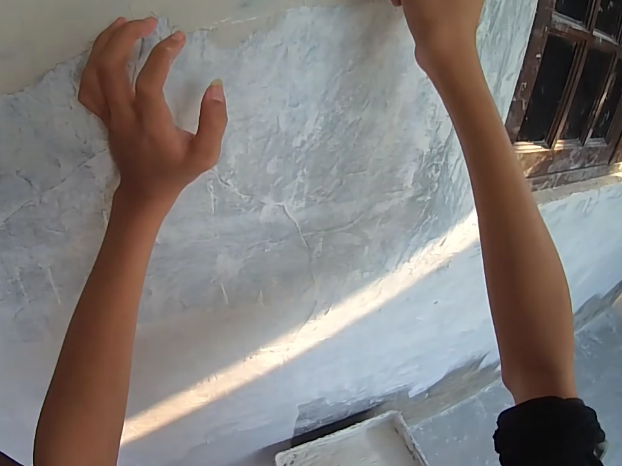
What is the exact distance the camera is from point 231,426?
2.530 feet

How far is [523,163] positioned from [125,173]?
59.6cm

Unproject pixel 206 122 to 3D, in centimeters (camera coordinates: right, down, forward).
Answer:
(-7.1, -7.6, 25.7)

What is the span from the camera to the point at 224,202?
0.381 meters

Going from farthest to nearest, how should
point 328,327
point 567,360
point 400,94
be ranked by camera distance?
point 328,327 → point 400,94 → point 567,360

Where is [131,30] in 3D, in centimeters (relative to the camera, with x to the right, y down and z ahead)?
(-11.2, -12.7, 20.8)

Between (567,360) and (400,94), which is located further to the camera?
(400,94)

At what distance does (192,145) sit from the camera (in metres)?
0.265

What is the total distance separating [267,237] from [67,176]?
0.222 meters

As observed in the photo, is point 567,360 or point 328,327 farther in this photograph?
point 328,327

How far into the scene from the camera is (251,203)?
39.5cm

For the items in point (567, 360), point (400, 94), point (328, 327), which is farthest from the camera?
point (328, 327)

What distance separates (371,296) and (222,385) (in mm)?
293

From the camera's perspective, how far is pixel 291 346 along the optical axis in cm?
61.7

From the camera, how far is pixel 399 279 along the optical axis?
0.598m

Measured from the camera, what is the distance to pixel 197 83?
28.9 cm

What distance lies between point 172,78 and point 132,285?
16.3 cm

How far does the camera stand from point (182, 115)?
30.4 centimetres

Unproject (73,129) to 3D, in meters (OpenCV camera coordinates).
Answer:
(-0.190, -0.082, 0.270)

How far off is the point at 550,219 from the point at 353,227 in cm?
47.7

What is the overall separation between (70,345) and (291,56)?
0.288 m

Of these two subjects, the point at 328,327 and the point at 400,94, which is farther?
the point at 328,327

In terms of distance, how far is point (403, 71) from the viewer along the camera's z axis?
1.176 ft
